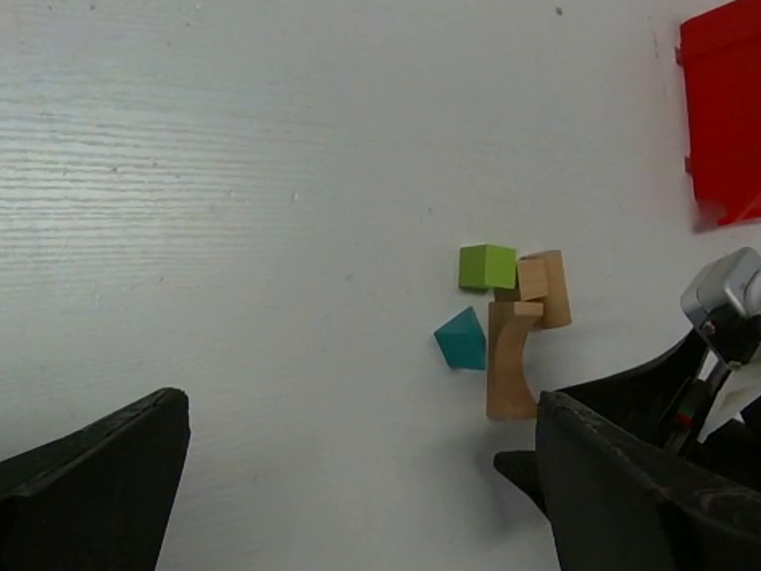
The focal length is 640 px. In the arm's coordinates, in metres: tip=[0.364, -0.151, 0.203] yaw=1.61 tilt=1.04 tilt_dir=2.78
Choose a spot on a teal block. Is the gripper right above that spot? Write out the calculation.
Teal block: pixel (463, 342)
Spot straight below the gripper: (157, 377)
Error right in the picture ~ 0.178 m
Error up in the picture ~ 0.019 m
Picture right, in the arm's axes = (cos(yaw), sin(yaw)) = (cos(1.61), sin(1.61)) = (-0.039, 0.999)
Picture up, in the arm's axes = (-sin(yaw), cos(yaw)) = (-0.999, -0.039)
Move = error right * picture right + error up * picture up = 0.178 * (-0.039, 0.999) + 0.019 * (-0.999, -0.039) = (-0.026, 0.177) m
Goal = tip + move = (0.364, -0.151) + (-0.026, 0.177) = (0.338, 0.026) m
Length of the move = sqrt((-0.026)**2 + 0.177**2) = 0.179 m
Lined up (within 0.02 m)? 0.179 >= 0.02, so no
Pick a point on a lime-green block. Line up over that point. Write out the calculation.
Lime-green block: pixel (484, 266)
Spot straight below the gripper: (157, 377)
Error right in the picture ~ 0.184 m
Error up in the picture ~ 0.064 m
Picture right, in the arm's axes = (cos(yaw), sin(yaw)) = (cos(1.61), sin(1.61)) = (-0.039, 0.999)
Picture up, in the arm's axes = (-sin(yaw), cos(yaw)) = (-0.999, -0.039)
Move = error right * picture right + error up * picture up = 0.184 * (-0.039, 0.999) + 0.064 * (-0.999, -0.039) = (-0.071, 0.181) m
Goal = tip + move = (0.364, -0.151) + (-0.071, 0.181) = (0.293, 0.030) m
Length of the move = sqrt((-0.071)**2 + 0.181**2) = 0.194 m
Lined up before the move (within 0.02 m)? 0.194 >= 0.02, so no
